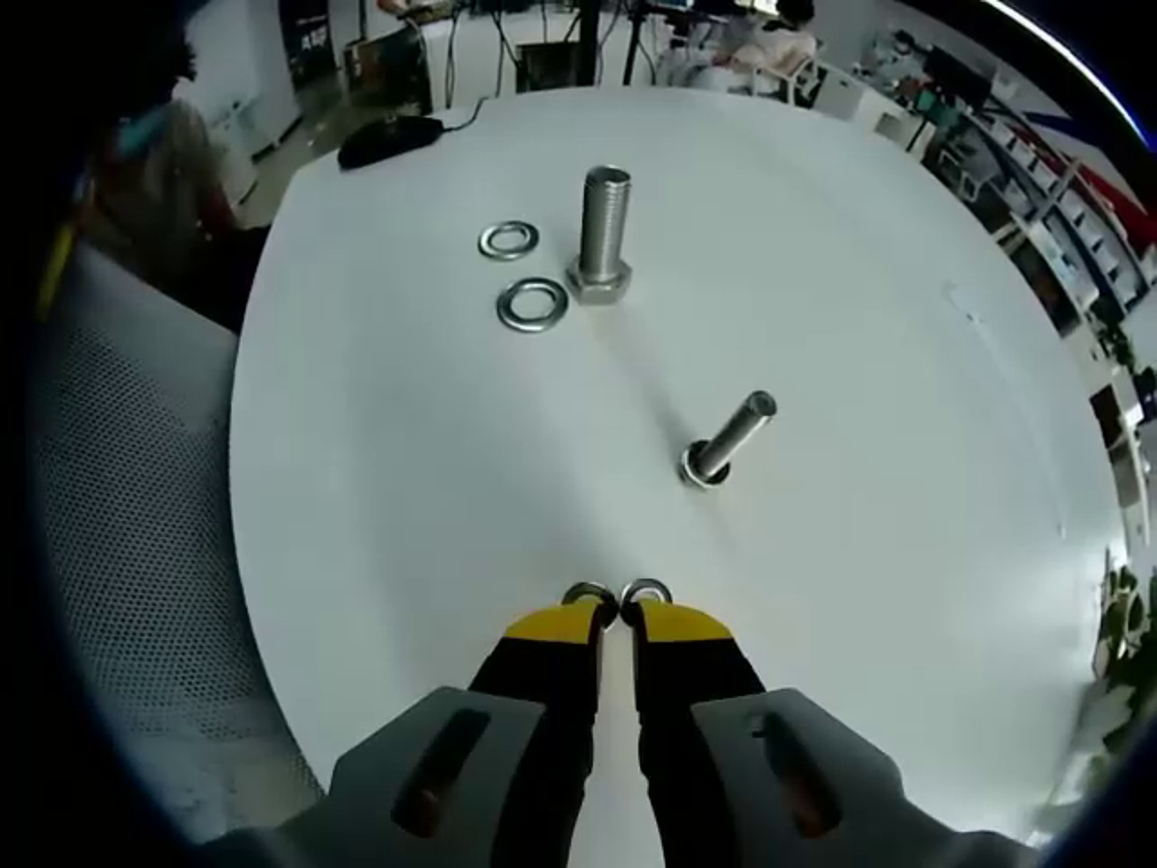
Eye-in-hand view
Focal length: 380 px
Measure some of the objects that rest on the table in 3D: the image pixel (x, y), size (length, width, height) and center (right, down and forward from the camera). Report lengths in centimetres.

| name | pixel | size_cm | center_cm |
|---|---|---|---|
| silver metal bolt | [704, 463] | [1.8, 1.2, 6.0] | [4.9, 0.5, 12.3] |

